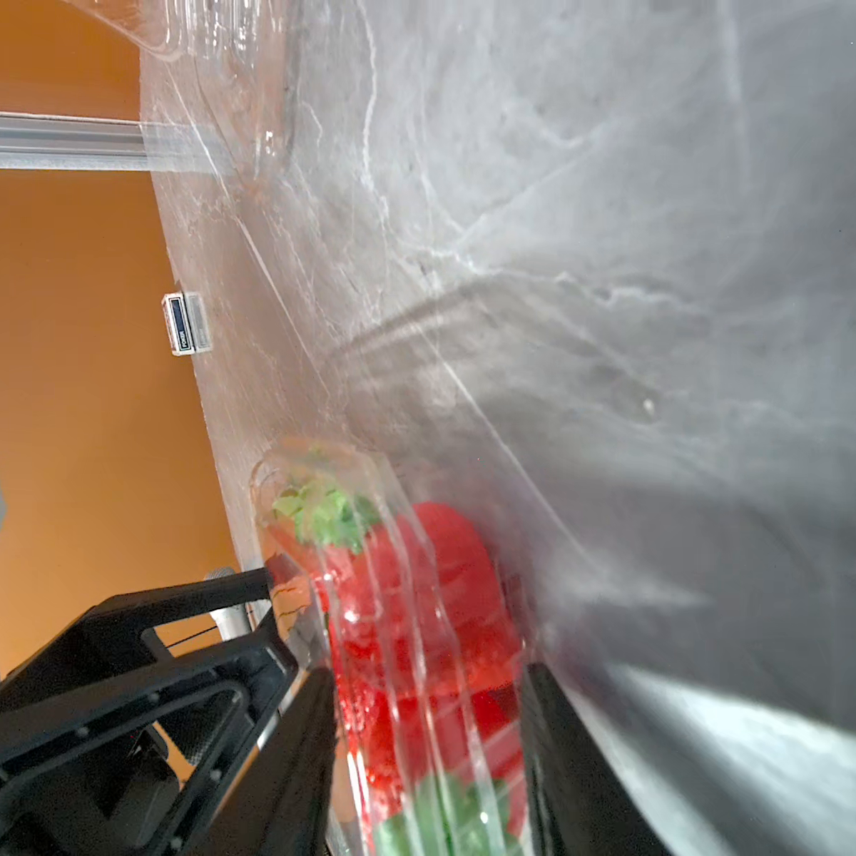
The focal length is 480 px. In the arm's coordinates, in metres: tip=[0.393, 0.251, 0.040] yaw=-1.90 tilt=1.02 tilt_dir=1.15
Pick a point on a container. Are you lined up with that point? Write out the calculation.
Container: at (411, 638)
Where the gripper would land if lowered vertically: (535, 634)
Error right in the picture ≈ -0.013 m
Error up in the picture ≈ 0.001 m
Picture right, in the arm's axes = (cos(yaw), sin(yaw)) = (cos(-1.90), sin(-1.90)) = (-0.323, -0.946)
Picture up, in the arm's axes = (-sin(yaw), cos(yaw)) = (0.946, -0.323)
Move = error right × picture right + error up × picture up = -0.013 × (-0.323, -0.946) + 0.001 × (0.946, -0.323) = (0.005, 0.012) m
Target = tip + move = (0.393, 0.251) + (0.005, 0.012) = (0.398, 0.263) m
Distance to move = √(0.005² + 0.012²) = 0.013 m
Lined up (within 0.02 m)? 0.013 < 0.02, so yes
